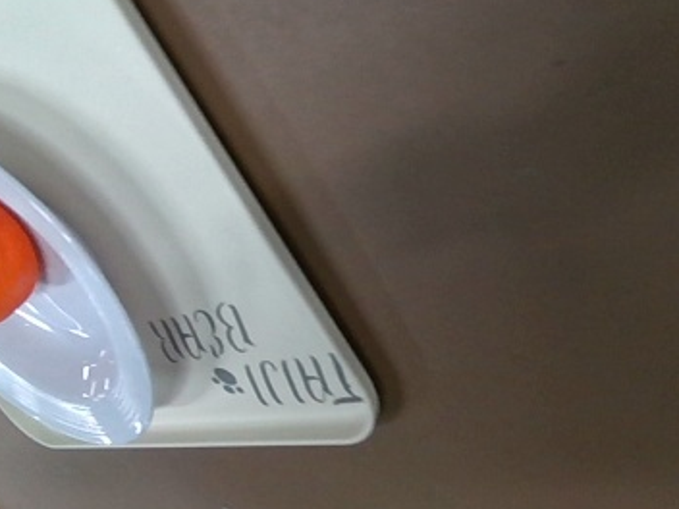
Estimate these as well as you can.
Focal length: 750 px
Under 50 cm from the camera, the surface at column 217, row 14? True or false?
True.

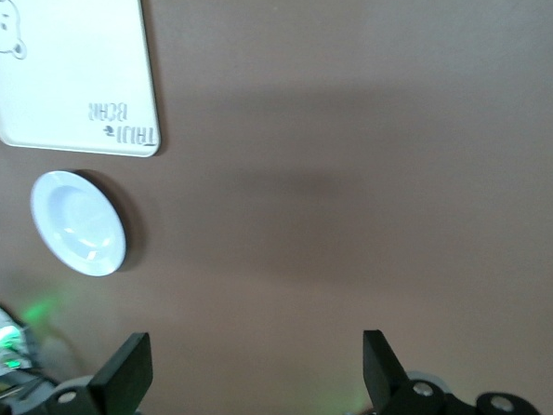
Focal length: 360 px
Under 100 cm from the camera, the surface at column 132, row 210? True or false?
True.

